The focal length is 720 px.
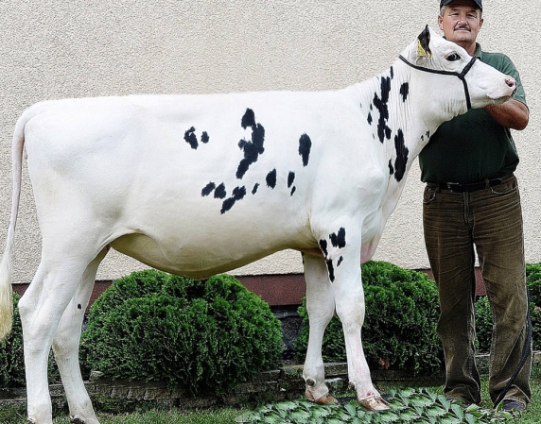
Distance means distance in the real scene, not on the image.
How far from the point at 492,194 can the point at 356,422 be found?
186 centimetres

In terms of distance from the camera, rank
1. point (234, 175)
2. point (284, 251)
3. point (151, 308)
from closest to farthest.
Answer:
point (234, 175)
point (151, 308)
point (284, 251)

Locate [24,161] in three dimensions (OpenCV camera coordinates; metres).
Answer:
(-2.01, -0.42, 5.88)

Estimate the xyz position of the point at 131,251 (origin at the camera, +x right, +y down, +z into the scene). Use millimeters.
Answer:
(-819, 235, 4259)

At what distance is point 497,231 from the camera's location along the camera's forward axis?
16.1 ft

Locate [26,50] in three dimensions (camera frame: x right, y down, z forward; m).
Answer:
(-2.14, -1.42, 6.33)

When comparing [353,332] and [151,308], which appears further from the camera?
[151,308]

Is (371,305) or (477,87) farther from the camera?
(371,305)

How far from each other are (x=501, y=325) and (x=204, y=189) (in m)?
2.33

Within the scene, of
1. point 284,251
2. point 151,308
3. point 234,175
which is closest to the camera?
point 234,175

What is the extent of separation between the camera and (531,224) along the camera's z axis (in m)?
7.41

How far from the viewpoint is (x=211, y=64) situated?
6.73 meters

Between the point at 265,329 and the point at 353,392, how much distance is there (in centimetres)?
93

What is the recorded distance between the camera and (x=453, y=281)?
5.15 metres

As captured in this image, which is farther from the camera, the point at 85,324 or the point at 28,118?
the point at 85,324

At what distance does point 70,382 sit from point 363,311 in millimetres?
1805

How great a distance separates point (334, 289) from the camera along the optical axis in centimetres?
434

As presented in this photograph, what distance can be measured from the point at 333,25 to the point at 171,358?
362 cm

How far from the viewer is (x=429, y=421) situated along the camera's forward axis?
423cm

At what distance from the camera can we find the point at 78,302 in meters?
4.36

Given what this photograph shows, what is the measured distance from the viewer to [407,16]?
724 centimetres

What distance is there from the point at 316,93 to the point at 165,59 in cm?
245

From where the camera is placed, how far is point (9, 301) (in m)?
4.25
